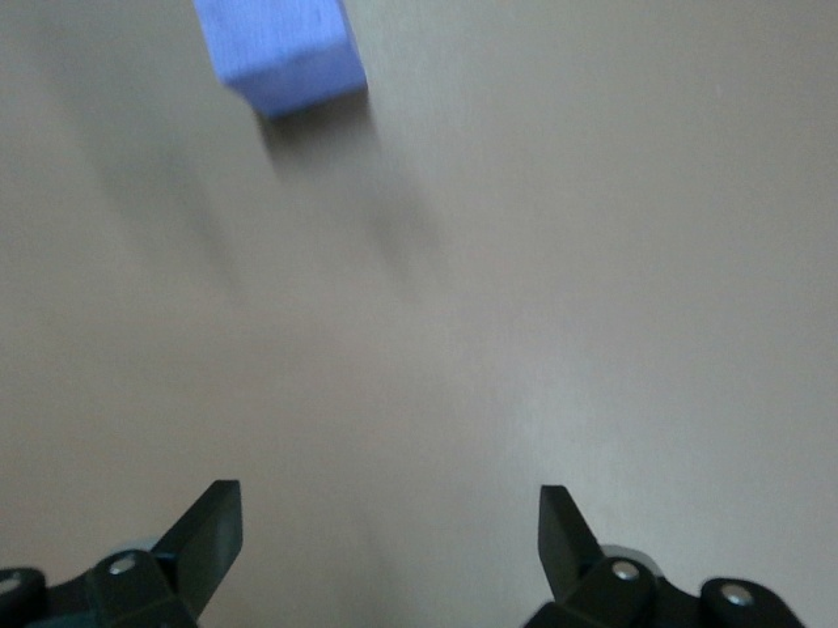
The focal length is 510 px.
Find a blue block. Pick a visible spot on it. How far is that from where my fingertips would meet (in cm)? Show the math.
Where the fingertips would meet: pixel (391, 511), depth ≈ 16.4 cm
Blue block: pixel (286, 52), depth ≈ 21.4 cm
Ahead = object depth − fingertip depth = 21.4 − 16.4 = 5.0 cm
Right of the fingertips ≈ -4.8 cm
Down from the fingertips ≈ -17.6 cm
Distance = √(ahead² + right² + down²) = √(5.0² + (-4.8)² + (-17.6)²) = 18.9 cm
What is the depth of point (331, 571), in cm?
31.5
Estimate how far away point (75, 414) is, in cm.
30.1
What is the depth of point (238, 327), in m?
0.29
